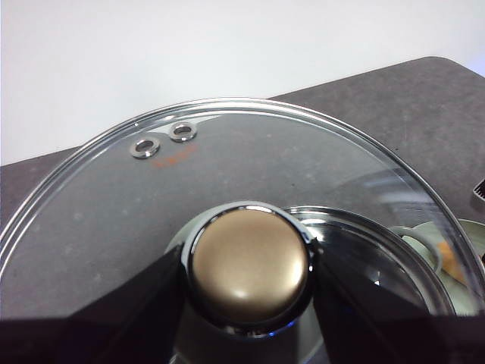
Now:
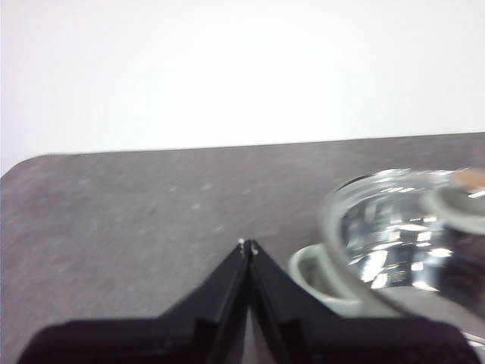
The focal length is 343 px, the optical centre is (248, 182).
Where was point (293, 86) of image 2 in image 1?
[157, 70]
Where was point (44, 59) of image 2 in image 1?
out of view
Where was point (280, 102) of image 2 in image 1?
[146, 90]
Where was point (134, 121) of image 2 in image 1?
out of view
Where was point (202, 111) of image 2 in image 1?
[53, 115]
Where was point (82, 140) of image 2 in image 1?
out of view
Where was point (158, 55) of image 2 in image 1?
out of view
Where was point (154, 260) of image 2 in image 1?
hidden
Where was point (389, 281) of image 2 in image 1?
hidden
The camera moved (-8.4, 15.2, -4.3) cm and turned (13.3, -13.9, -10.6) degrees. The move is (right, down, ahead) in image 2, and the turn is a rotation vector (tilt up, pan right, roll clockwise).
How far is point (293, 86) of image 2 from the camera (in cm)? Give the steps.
Same point in image 1: (157, 70)
Lens distortion: small
Corrected for the turn = (157, 70) rotated by (-13.3, 13.9, 10.6) degrees = (258, 149)
Disparity in y = 149 − 86 = 63 px
Pixels from centre = 149 − 182 = -33 px
Depth = (focal length × move down − pixels from centre × move ahead) ÷ disparity = (343 × 15.2 − (-33) × (-4.3)) ÷ 63 = (5213.6 − 141.9) ÷ 63 = 5071.7 ÷ 63 = 80.5 cm
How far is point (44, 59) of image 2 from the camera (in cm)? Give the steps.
Same point in image 1: out of view, so can't triangulate
Depth by eye ≈ 71.9 cm
